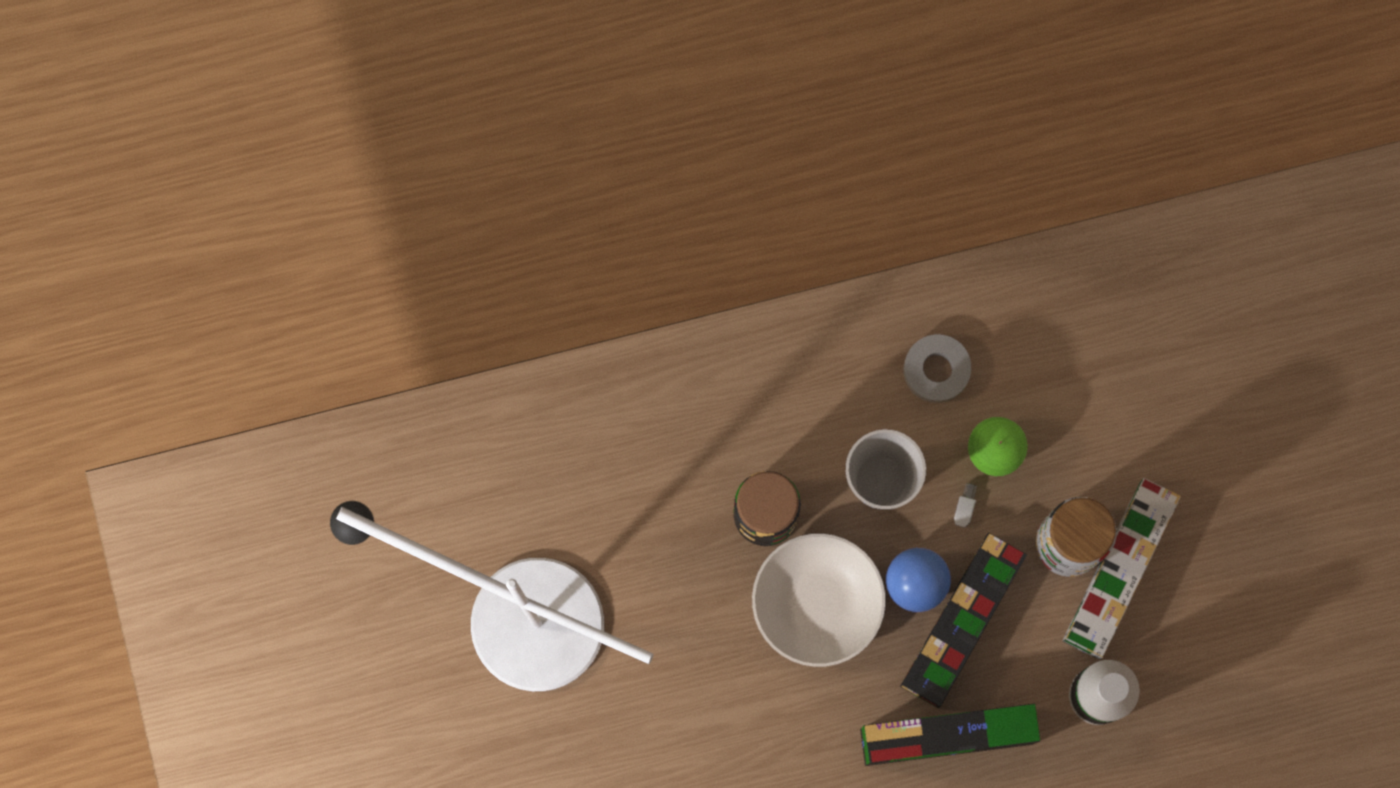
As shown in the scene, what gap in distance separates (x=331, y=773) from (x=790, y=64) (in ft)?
4.179

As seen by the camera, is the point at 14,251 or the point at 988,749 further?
the point at 14,251

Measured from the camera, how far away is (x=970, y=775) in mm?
3598

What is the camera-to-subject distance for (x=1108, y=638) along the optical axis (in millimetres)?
3580

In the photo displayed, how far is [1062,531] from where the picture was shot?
349.6cm

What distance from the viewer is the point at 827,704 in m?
3.609

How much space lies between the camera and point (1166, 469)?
364.3 centimetres

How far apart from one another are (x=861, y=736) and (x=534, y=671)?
347 mm

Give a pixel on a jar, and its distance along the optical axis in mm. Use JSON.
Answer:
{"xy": [1076, 536], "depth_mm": 3495}

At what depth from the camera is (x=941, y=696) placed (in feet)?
11.726

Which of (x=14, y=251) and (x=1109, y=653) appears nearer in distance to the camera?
(x=1109, y=653)

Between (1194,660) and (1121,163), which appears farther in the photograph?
(1121,163)

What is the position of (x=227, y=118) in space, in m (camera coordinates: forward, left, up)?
(4.429, 0.606, 0.353)

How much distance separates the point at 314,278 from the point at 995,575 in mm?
1184

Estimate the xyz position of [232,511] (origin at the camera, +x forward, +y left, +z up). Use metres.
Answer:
(3.638, 0.492, -0.124)

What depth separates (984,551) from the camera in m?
3.595

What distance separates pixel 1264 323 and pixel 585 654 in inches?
31.49

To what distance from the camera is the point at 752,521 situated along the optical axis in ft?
11.528

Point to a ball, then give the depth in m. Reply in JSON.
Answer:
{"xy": [346, 529], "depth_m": 3.306}
